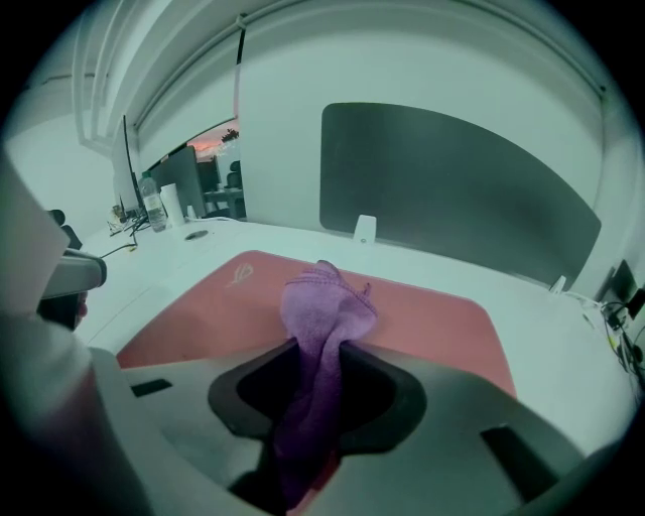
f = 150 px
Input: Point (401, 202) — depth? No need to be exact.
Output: ~24 cm
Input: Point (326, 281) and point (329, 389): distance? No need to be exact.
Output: ~8 cm
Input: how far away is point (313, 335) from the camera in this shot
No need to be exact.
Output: ~10 cm
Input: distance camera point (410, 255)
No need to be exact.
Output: ~26 cm
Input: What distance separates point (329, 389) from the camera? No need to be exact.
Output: ~9 cm
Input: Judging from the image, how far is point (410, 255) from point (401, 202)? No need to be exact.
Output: ~10 cm
